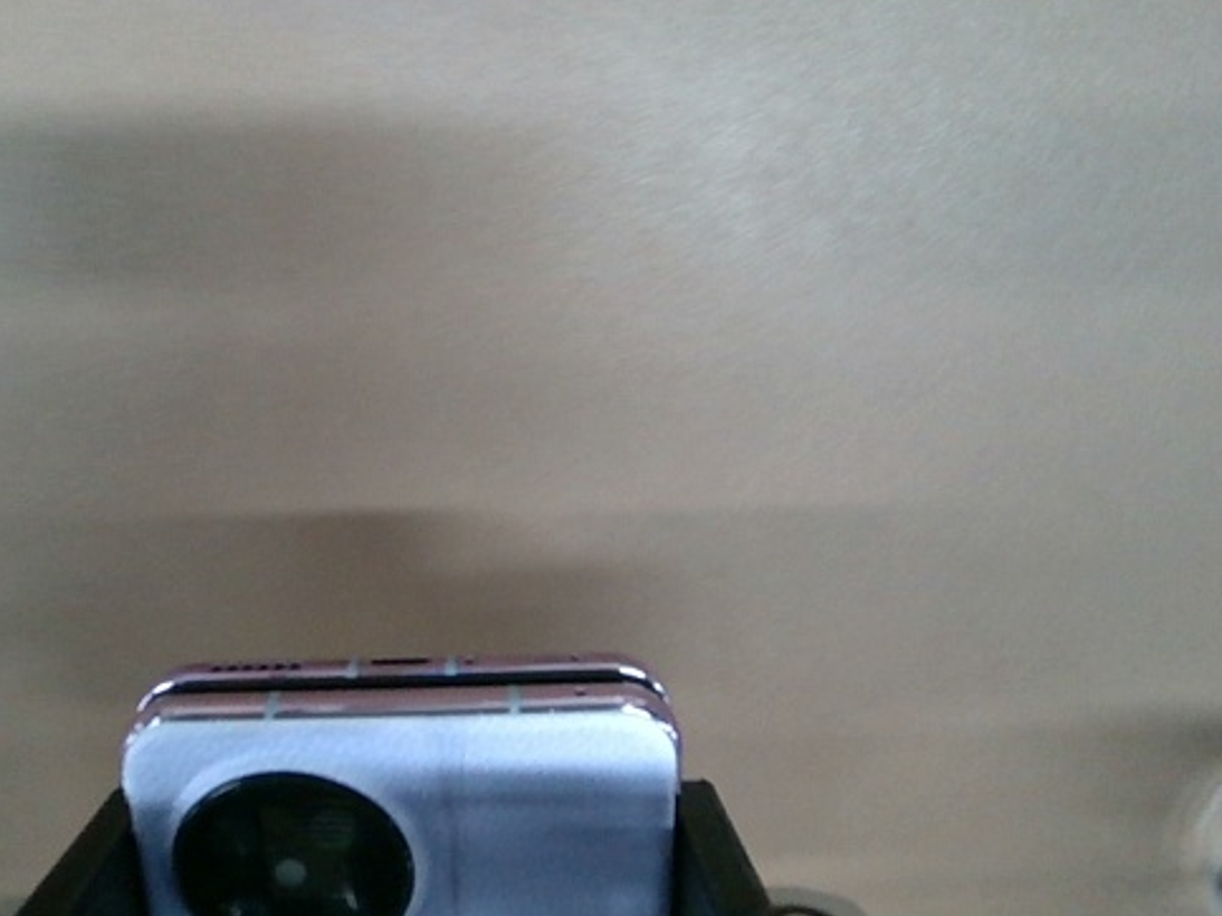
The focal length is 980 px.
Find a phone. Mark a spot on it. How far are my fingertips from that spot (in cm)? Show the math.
Where the fingertips would meet: at (414, 810), depth ~ 16.4 cm
Phone: at (408, 861), depth ~ 13.1 cm
Ahead = object depth - fingertip depth = 13.1 - 16.4 = -3.3 cm
Right of the fingertips ~ 0.1 cm
Down from the fingertips ~ -0.5 cm
Total distance = sqrt(ahead**2 + right**2 + down**2) = sqrt((-3.3)**2 + 0.1**2 + (-0.5)**2) = 3.3 cm
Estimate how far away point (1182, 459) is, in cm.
21.0
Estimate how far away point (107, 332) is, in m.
0.20
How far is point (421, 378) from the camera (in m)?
0.20
